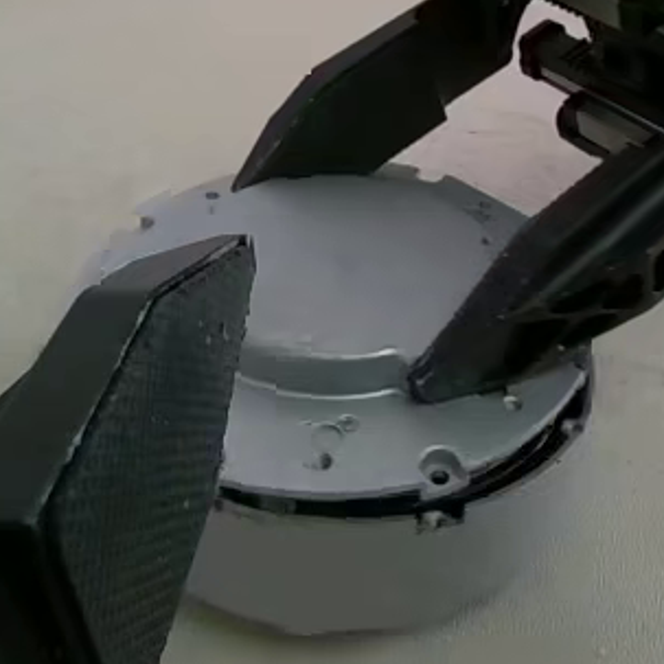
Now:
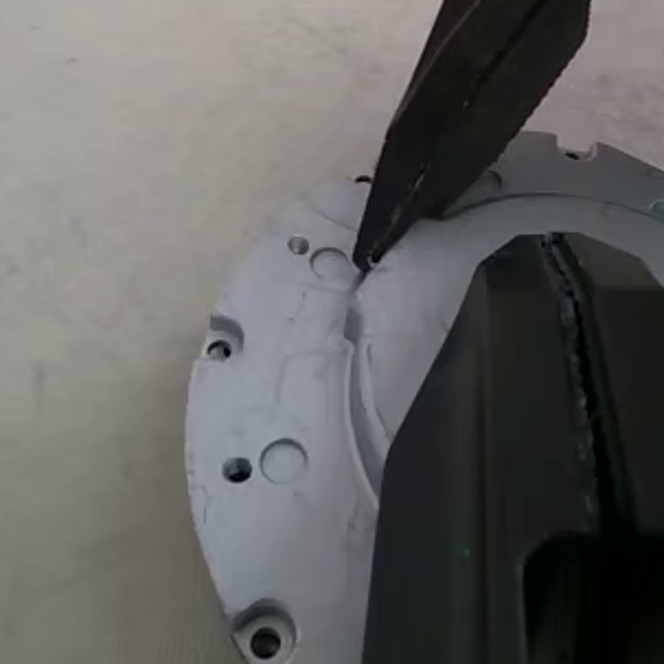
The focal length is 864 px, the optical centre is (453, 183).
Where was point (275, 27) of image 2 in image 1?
hidden
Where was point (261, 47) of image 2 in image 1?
hidden
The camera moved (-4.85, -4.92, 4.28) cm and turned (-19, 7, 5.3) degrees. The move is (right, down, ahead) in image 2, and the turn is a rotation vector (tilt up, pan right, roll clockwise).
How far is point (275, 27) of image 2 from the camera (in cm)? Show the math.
In image 1: hidden, so can't triangulate
Depth by eye ≈ 21.3 cm
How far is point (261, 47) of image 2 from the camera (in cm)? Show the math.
In image 1: hidden, so can't triangulate
Depth by eye ≈ 20.9 cm
